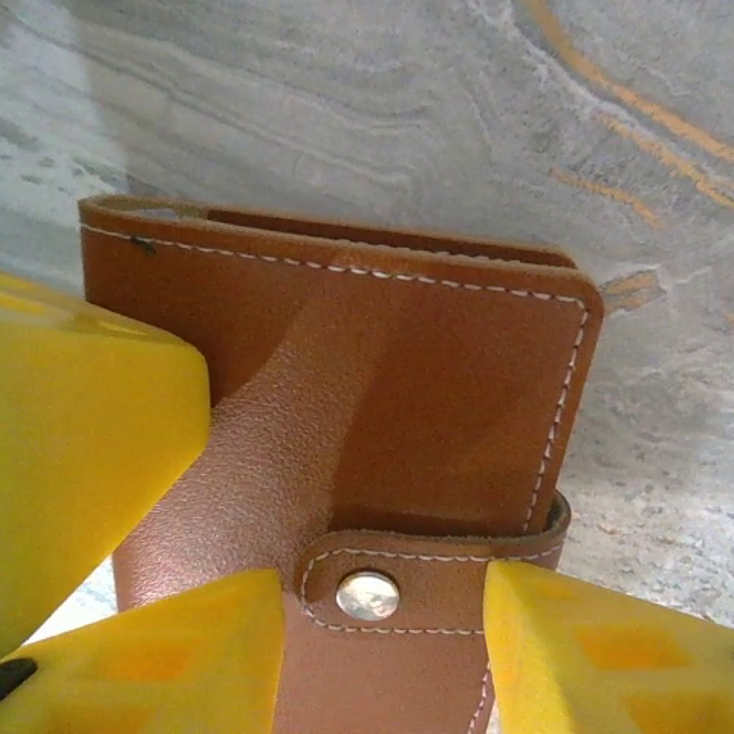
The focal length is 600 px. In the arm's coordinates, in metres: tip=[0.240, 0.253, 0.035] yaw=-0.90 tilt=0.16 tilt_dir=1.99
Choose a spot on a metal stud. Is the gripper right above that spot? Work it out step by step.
Metal stud: pixel (367, 595)
Going straight down, the gripper lands at: (384, 593)
Gap right in the picture ≈ -0.003 m
Gap up in the picture ≈ 0.000 m
Picture right, in the arm's axes = (cos(yaw), sin(yaw)) = (cos(-0.90), sin(-0.90)) = (0.622, -0.783)
Picture up, in the arm's axes = (-sin(yaw), cos(yaw)) = (0.783, 0.622)
Move = gap right · picture right + gap up · picture up = -0.003 · (0.622, -0.783) + 0.000 · (0.783, 0.622) = (-0.002, 0.002) m
Goal = tip + move = (0.240, 0.253) + (-0.002, 0.002) = (0.238, 0.255) m
Length of the move = √((-0.002)² + 0.002²) = 0.003 m
Lined up (within 0.02 m)? 0.003 < 0.02, so yes
